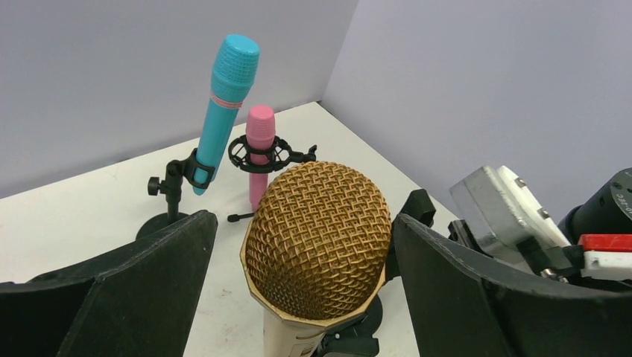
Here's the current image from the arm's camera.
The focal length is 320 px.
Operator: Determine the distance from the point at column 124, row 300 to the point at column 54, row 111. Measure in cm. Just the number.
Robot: 57.9
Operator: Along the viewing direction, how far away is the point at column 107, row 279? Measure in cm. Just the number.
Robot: 7.4
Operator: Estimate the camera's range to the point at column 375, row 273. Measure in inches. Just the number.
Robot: 5.5
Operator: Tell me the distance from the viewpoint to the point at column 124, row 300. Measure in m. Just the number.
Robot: 0.080
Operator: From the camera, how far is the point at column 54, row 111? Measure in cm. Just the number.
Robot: 50.6
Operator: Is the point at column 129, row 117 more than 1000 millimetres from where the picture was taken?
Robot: No.
